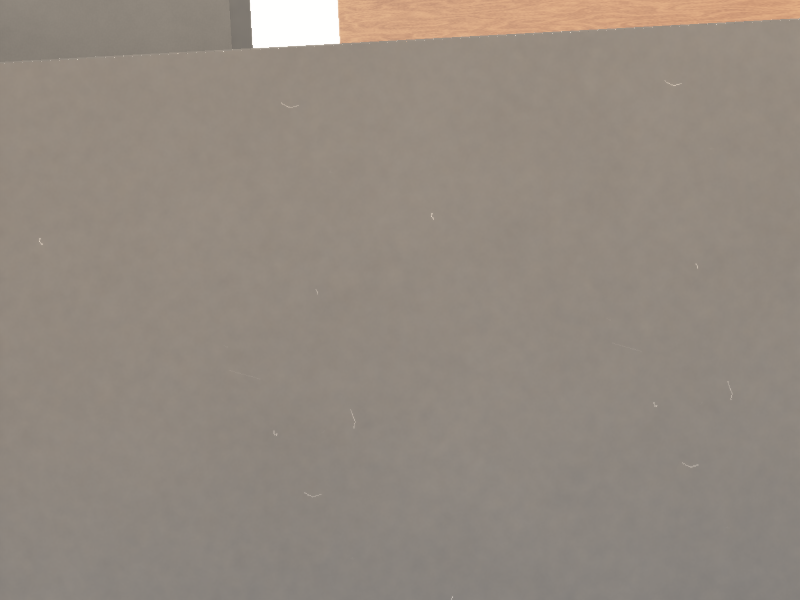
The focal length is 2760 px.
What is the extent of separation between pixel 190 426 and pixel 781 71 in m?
0.182

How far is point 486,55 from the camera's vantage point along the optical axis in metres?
0.722

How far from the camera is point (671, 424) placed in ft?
2.421

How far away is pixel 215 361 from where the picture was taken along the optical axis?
71.8 cm

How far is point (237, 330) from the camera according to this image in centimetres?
71.8

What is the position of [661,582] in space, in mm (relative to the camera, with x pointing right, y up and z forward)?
(70, -76, 741)

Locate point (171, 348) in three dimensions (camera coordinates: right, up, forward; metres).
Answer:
(-0.059, -0.013, 0.716)

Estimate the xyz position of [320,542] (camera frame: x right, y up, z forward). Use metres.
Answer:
(-0.021, -0.064, 0.726)

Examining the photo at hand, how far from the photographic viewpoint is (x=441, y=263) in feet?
2.377

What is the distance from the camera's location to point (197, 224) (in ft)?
2.342

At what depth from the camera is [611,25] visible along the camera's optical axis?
17.259 feet

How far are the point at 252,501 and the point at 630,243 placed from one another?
12.1cm

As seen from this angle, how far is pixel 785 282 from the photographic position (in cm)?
73.9

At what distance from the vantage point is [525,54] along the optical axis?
2.373ft

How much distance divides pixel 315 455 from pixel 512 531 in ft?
0.186

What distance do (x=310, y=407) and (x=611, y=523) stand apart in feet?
0.286

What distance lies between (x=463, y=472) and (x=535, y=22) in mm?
4791

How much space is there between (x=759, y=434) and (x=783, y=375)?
0.67 inches
